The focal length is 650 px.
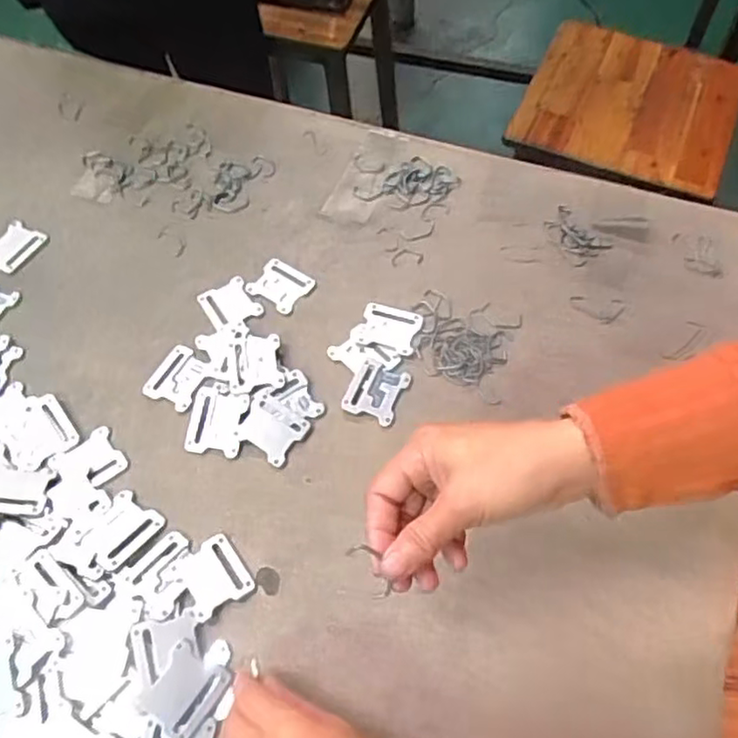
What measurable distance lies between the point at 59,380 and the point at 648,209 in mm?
563

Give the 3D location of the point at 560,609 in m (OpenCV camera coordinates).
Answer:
(0.136, 0.170, 0.459)

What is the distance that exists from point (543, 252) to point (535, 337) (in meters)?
0.097

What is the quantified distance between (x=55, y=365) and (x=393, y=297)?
0.298m

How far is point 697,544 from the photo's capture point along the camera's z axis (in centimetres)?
46.9

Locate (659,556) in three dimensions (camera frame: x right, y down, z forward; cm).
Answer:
(21.3, 13.7, 47.1)

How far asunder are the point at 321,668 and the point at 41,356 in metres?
0.355

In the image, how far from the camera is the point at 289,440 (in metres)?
0.524

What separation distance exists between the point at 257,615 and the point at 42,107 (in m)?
0.618

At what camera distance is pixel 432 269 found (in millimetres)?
604

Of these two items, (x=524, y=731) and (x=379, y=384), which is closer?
(x=524, y=731)

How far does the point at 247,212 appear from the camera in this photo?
648 millimetres

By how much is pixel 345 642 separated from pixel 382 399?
18.7 cm

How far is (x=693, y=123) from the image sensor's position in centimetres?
94.9

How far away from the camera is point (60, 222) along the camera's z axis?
64.5 cm

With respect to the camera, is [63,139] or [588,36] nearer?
[63,139]

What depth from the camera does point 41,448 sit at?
0.530 m

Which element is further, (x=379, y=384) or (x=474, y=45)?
(x=474, y=45)

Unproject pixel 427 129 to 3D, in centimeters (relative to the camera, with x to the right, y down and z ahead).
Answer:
(18.9, -76.1, 206.2)

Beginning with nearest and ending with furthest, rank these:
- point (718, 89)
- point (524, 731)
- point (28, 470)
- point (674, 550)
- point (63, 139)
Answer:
point (524, 731)
point (674, 550)
point (28, 470)
point (63, 139)
point (718, 89)

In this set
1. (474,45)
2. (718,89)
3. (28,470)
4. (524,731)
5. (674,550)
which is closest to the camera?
(524,731)

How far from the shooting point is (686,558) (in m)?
0.467

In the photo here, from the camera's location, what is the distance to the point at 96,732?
0.419 meters
